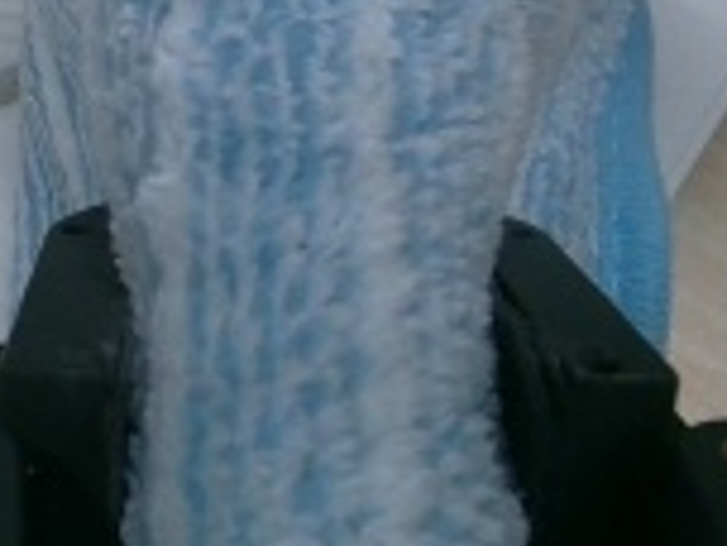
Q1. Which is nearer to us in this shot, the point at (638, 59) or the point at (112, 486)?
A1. It's the point at (112, 486).

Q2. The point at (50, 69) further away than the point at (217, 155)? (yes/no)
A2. Yes

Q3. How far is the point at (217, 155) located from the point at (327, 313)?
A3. 1.4 centimeters

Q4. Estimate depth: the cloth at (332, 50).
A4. Looks like 7.7 centimeters.

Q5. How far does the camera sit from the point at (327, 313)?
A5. Maybe 7.4 centimeters.

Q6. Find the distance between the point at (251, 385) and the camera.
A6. Roughly 7.2 centimeters.

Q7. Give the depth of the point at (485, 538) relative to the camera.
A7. Around 7.1 centimeters.

